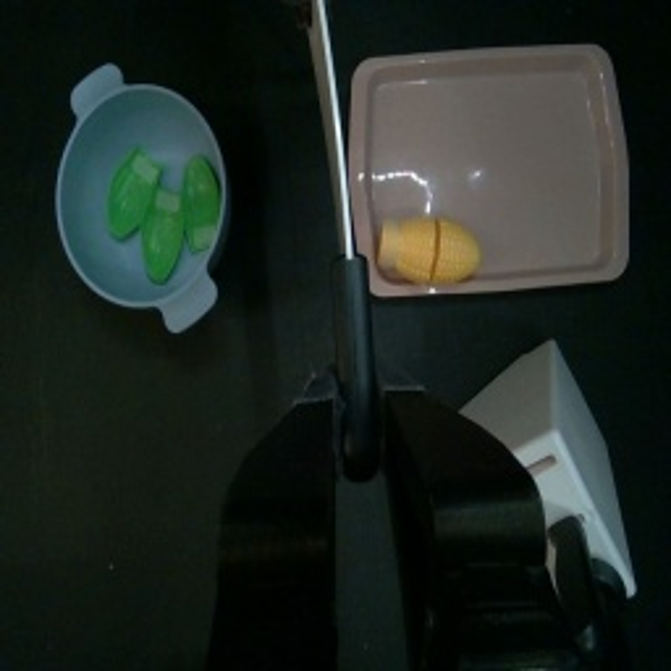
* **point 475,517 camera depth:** 7.1 cm
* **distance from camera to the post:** no post in view
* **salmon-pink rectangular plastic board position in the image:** 522,132
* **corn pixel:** 428,250
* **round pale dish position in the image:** 93,200
